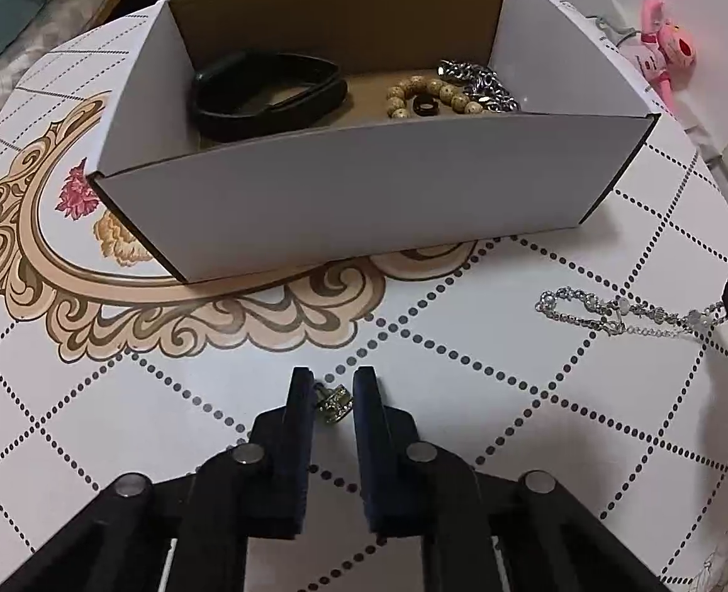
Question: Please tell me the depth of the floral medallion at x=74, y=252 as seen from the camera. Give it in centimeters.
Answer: approx. 15.1 centimeters

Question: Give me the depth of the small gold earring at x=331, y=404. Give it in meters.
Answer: approx. 0.130 meters

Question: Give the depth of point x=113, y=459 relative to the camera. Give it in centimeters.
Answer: approx. 11.8 centimeters

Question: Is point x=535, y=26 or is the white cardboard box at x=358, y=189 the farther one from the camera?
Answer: point x=535, y=26

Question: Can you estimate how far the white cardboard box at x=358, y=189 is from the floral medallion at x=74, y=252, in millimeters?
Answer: approx. 148 millimeters

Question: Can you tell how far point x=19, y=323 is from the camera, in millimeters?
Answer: approx. 136 millimeters

